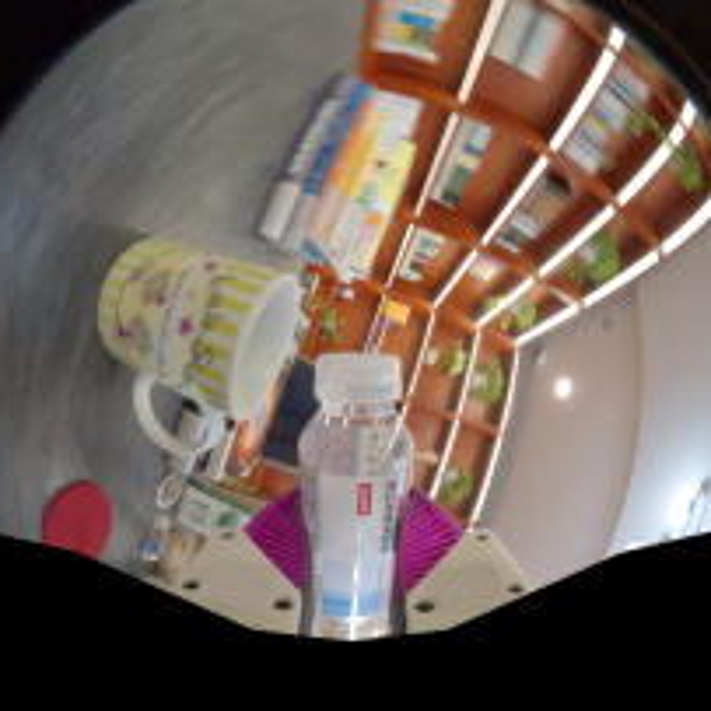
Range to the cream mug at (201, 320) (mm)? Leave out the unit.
111
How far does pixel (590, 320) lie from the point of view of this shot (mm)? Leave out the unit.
1760
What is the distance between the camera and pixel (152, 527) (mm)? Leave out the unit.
220
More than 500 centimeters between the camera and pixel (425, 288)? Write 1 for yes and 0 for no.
0
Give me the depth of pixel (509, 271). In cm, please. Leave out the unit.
193.6
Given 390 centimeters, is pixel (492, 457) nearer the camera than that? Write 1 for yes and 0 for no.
1
